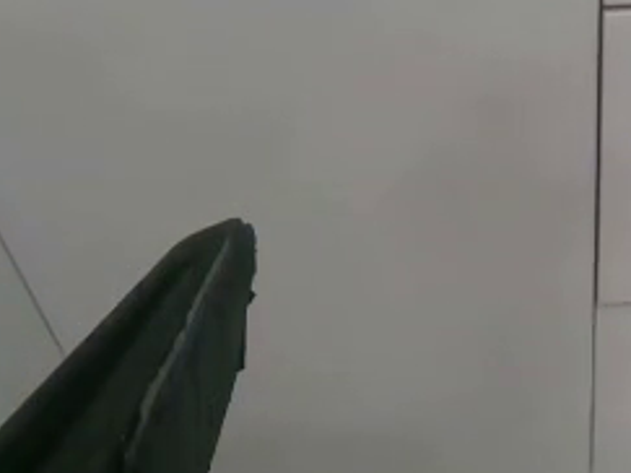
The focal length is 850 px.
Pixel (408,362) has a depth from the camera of 55.6 cm.
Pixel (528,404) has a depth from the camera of 56.2 cm.
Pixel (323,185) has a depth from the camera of 48.4 cm.
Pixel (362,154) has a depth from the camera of 46.8 cm.
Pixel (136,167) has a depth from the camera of 50.0 cm.
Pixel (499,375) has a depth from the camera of 55.1 cm.
